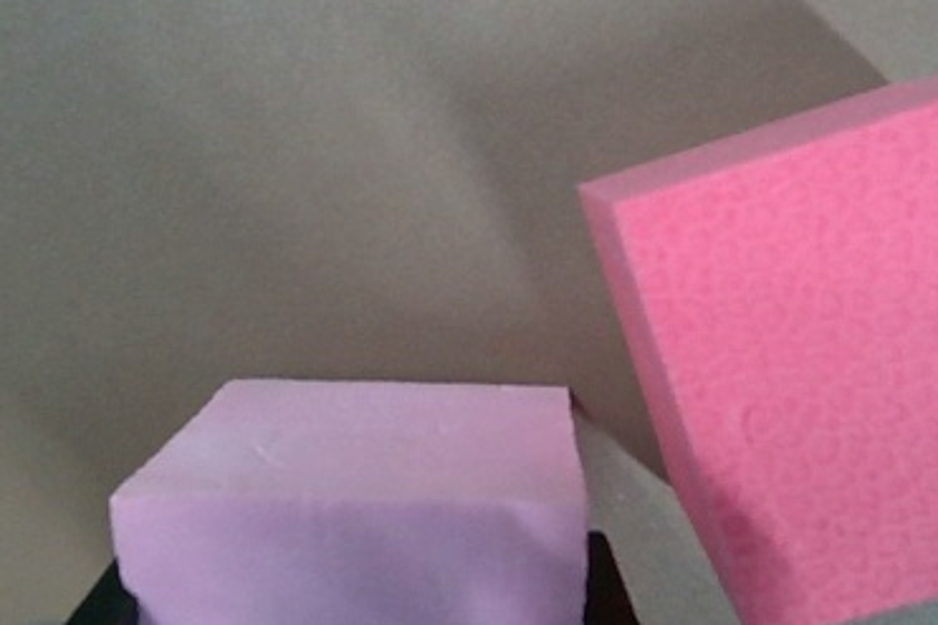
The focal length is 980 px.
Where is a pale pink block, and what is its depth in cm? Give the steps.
Position in the image: (350, 616)
Edge pixels: (140, 606), (582, 606)
Size in pixels = 582 - 140 = 442 px
Physical size: about 5.7 cm
Depth = focal length * physical size / size in pixels = 980 * 5.7 / 442 = 12.6 cm
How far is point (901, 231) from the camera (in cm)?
11.6
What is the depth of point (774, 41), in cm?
17.4
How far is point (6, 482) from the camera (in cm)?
19.3
